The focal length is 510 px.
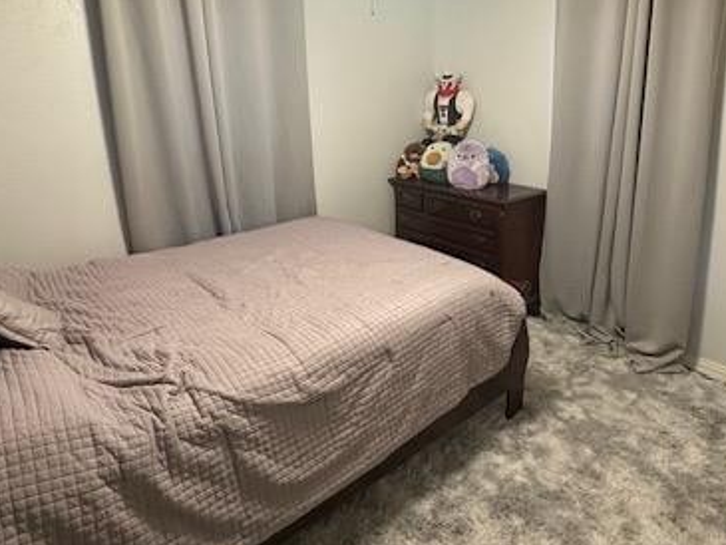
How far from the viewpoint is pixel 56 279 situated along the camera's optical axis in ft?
6.99

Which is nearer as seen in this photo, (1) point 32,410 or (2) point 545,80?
(1) point 32,410

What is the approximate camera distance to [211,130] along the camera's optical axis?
2501 mm

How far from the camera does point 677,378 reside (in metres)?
2.40

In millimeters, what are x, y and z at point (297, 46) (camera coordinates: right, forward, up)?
(-348, 2700, 1241)

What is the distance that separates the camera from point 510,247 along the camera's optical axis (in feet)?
9.18

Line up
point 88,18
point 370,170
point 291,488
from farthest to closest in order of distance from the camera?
point 370,170, point 88,18, point 291,488

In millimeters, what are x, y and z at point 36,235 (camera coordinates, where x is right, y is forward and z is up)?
(-1411, 2363, 182)

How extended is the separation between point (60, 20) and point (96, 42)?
0.48 ft

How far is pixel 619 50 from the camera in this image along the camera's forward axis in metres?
2.28

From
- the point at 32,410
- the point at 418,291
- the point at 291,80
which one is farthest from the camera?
the point at 291,80

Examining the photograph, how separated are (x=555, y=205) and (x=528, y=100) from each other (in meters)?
0.65

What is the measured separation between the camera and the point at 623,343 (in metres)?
2.61

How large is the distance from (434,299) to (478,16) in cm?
211

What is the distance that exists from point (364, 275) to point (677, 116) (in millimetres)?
1566

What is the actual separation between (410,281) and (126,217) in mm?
1470

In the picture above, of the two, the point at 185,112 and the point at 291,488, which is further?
the point at 185,112

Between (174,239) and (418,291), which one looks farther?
(174,239)

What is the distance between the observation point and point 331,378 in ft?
4.96

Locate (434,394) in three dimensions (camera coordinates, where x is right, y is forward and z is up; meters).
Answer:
(0.25, 1.78, -0.40)

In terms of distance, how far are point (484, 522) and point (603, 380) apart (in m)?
1.03

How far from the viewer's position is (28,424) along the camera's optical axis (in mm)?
1216

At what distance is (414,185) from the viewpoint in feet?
10.4
